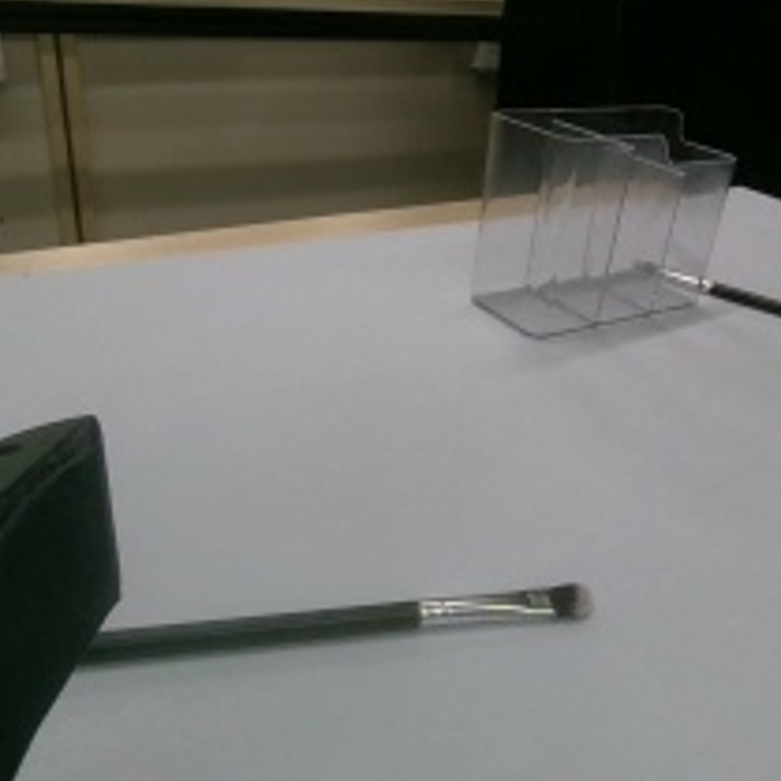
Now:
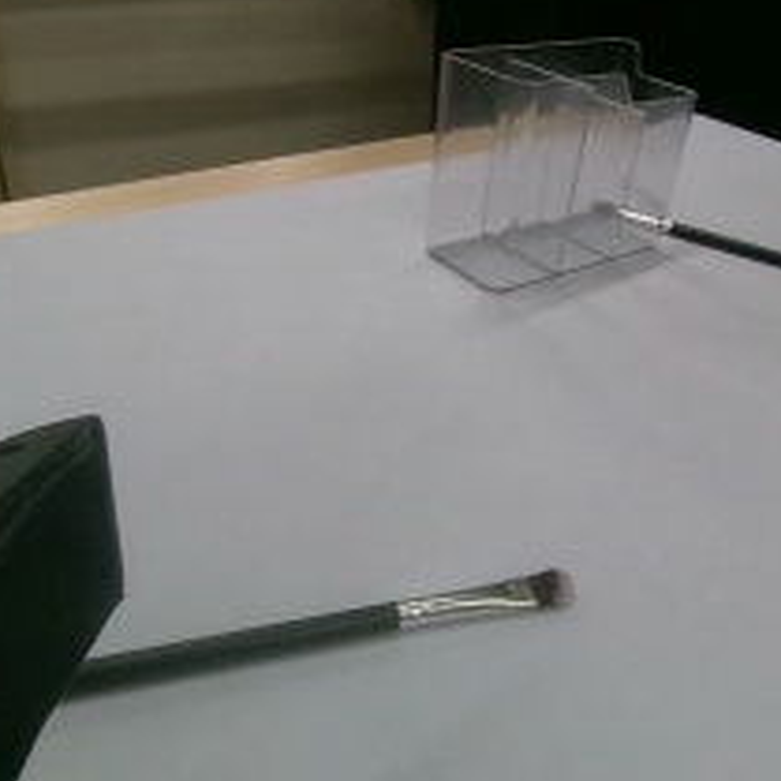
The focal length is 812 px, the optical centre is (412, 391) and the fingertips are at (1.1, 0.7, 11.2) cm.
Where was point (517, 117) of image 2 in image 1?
[561, 175]
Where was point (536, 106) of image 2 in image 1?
[579, 164]
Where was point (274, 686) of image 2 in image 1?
[292, 668]
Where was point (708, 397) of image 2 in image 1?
[737, 440]
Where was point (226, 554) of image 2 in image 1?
[253, 550]
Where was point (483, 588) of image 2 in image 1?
[503, 595]
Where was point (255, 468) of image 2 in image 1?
[286, 478]
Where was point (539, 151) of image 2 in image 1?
[582, 208]
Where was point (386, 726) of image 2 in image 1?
[399, 713]
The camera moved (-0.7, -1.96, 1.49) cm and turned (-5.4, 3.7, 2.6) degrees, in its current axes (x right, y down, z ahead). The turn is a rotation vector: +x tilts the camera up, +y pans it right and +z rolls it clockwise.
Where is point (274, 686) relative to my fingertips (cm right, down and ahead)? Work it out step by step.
Same point in image 1: (292, 668)
Lens distortion: small
With the camera's turn undone = (292, 668) rotated by (5.4, -3.7, -2.6) degrees = (253, 594)
Parallax in y = 594 - 686 = -92 px
Pixels from centre = 594 - 391 = 203 px
Depth = (focal length · move down - pixels from centre · move ahead) / parallax = (812 · (-1.96) - 203 · 1.49) / (-92) = (-1591.52 - 302.47) / (-92) = -1893.99 / (-92) = 20.6 cm
Right of the camera = (x - centre x) · depth / focal length = (274 - 412) · 20.6 / 812 = -3.5 cm
Down from the camera = (y - centre y) · depth / focal length = (686 - 391) · 20.6 / 812 = 7.5 cm
From the fingertips = (right, down, depth) - fingertips = (-3.5, 7.5, 20.6) - (1.1, 0.7, 11.2) = (-4.6, 6.8, 9.4) cm
If I closed now, would that point be between the fingertips? no
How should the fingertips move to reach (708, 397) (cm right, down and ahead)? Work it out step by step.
Same point in image 1: (737, 440)
Lens distortion: small
With the camera's turn undone = (737, 440) rotated by (5.4, -3.7, -2.6) degrees = (678, 350)
Parallax in y = 350 - 397 = -47 px
Pixels from centre = 350 - 391 = -41 px
Depth = (focal length · move down - pixels from centre · move ahead) / parallax = (812 · (-1.96) - (-41) · 1.49) / (-47) = (-1591.52 - (-61.09)) / (-47) = -1530.43 / (-47) = 32.6 cm
Right of the camera = (x - centre x) · depth / focal length = (708 - 412) · 32.6 / 812 = 11.9 cm
Down from the camera = (y - centre y) · depth / focal length = (397 - 391) · 32.6 / 812 = 0.2 cm
From the fingertips = (right, down, depth) - fingertips = (11.9, 0.2, 32.6) - (1.1, 0.7, 11.2) = (10.8, -0.5, 21.4) cm
If I closed now, would that point be between the fingertips? no
